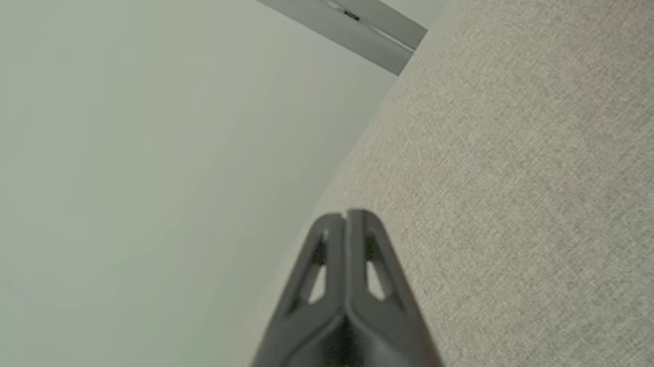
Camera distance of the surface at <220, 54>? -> 73.8 cm
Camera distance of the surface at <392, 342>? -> 7.5 cm
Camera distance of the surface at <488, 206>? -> 26.3 cm
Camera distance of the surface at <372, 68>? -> 76.2 cm
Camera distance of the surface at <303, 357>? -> 7.4 cm
